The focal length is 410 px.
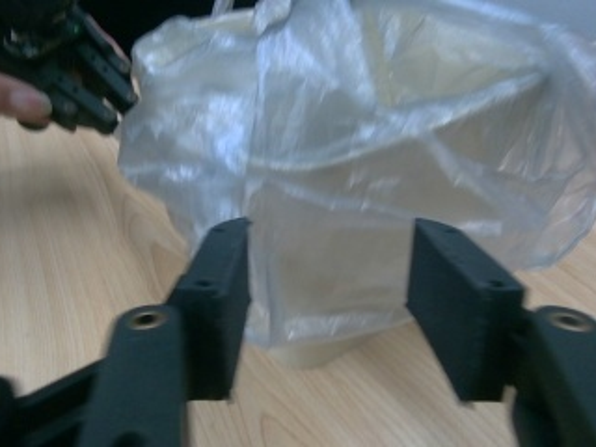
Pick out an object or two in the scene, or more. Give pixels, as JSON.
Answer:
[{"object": "bag", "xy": [367, 168]}]

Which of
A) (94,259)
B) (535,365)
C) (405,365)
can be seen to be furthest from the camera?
(94,259)

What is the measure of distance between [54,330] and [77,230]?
0.094 m

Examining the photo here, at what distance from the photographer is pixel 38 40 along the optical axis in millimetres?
234

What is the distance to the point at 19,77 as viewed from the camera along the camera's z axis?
0.231 meters

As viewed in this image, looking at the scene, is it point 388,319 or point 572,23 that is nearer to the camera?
point 388,319

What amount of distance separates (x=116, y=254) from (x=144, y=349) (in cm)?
26.3

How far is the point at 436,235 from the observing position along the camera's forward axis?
0.092 metres

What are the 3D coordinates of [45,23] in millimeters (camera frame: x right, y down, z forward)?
(-147, -117, 233)

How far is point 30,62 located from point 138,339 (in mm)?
242

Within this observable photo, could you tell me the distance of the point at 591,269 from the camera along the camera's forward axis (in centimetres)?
27.6

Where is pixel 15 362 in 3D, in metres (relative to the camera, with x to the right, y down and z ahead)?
(-0.167, 0.082, 0.236)

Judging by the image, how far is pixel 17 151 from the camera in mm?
408

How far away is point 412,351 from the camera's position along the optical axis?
23.5cm

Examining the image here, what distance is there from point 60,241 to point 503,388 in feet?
1.065

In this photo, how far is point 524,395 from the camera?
0.224 ft

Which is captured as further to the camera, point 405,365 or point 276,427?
point 405,365

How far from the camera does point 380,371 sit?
22.6cm
